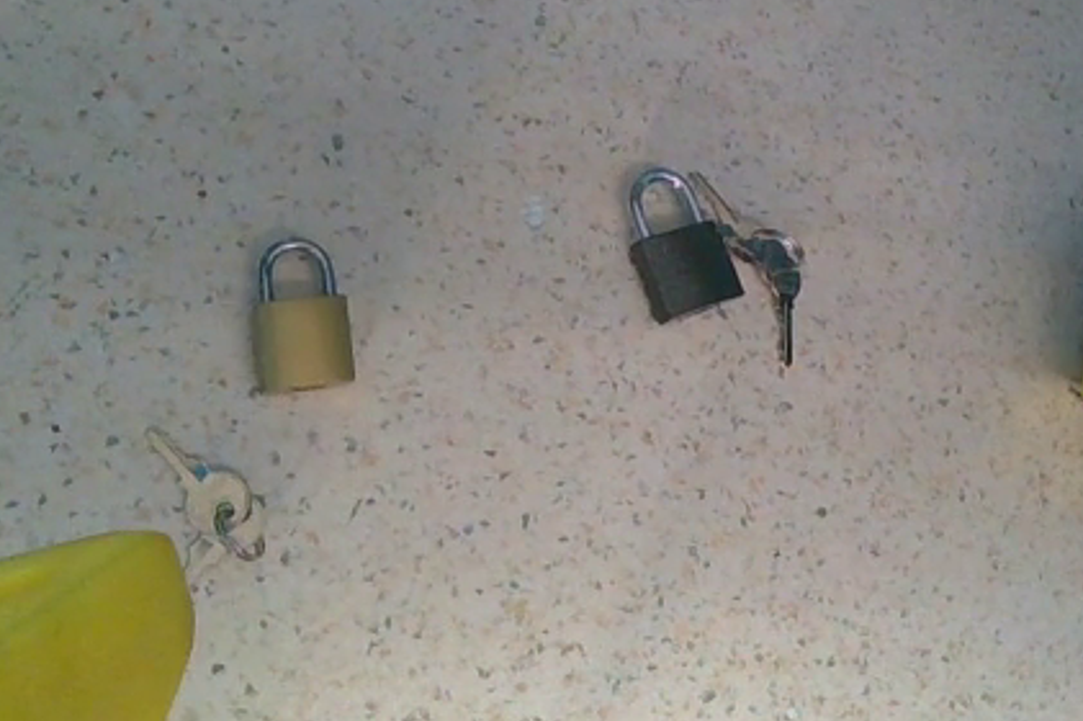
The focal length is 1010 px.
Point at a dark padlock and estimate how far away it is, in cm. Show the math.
Position in the image: (688, 276)
Edge pixels: (630, 256), (714, 224)
Apparent span = sqrt((714 - 630)^2 + (256 - 224)^2) = 90 px
Physical span: about 3.1 cm
Depth = focal length * physical span / apparent span = 1010 * 3.1 / 90 = 34.8 cm
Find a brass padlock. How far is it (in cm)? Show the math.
Position in the image: (304, 348)
Edge pixels: (254, 319), (346, 311)
Apparent span = sqrt((346 - 254)^2 + (319 - 311)^2) = 92 px
Physical span: about 2.4 cm
Depth = focal length * physical span / apparent span = 1010 * 2.4 / 92 = 26.3 cm
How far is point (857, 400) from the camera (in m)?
0.36
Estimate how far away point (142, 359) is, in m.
0.26
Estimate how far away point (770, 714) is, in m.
0.30
